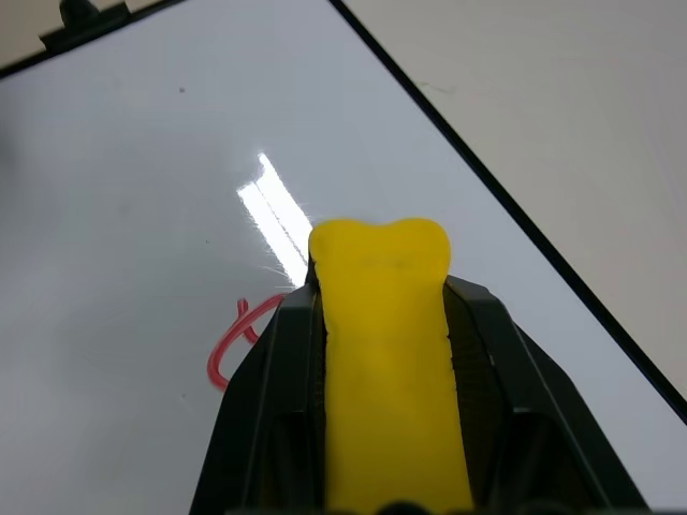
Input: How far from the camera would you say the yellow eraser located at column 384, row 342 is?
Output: around 84 mm
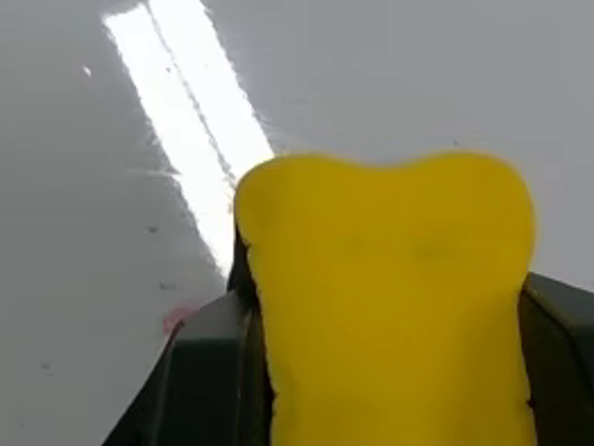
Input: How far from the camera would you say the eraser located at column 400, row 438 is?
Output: around 81 mm
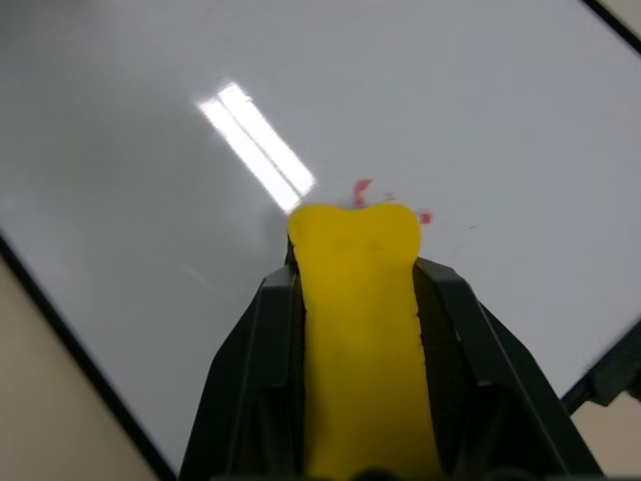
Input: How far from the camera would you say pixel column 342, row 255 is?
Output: around 95 mm
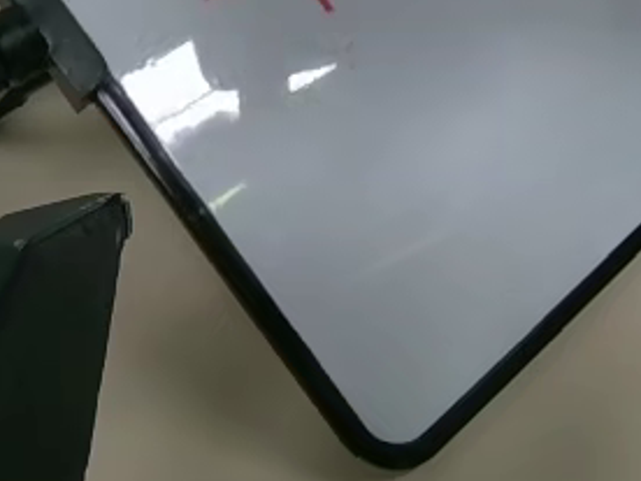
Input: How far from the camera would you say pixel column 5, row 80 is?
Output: around 165 mm
